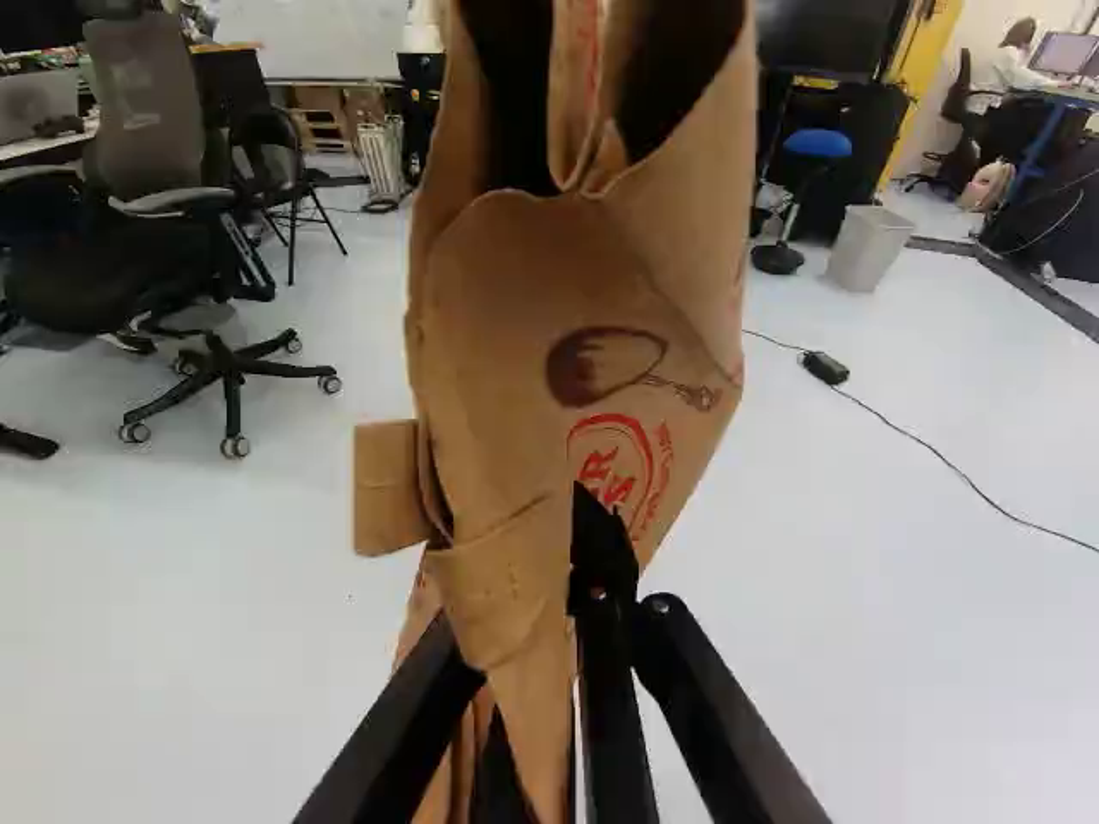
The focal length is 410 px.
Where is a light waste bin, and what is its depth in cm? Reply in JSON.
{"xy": [876, 232], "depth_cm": 218.4}
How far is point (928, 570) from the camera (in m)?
1.09
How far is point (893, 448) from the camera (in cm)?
142.7
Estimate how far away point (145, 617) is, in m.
0.93
